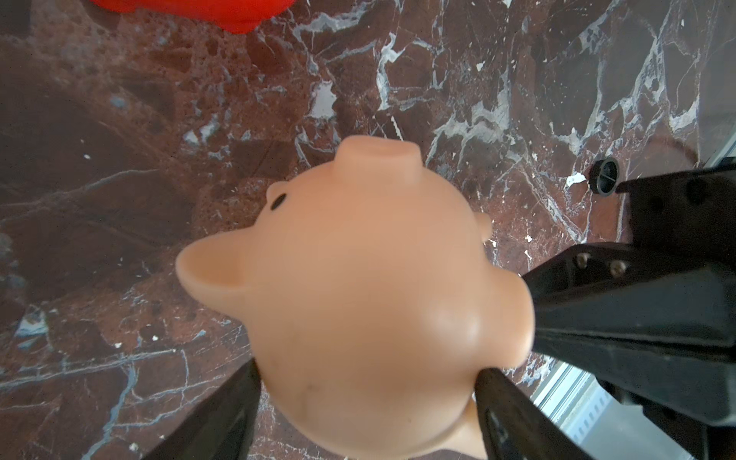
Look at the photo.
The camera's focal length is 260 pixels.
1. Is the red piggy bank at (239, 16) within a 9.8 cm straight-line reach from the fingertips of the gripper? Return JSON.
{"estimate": false}
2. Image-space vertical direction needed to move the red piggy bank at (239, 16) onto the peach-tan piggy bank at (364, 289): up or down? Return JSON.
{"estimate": "down"}
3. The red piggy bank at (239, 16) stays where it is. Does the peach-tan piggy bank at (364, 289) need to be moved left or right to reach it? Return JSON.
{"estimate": "left"}
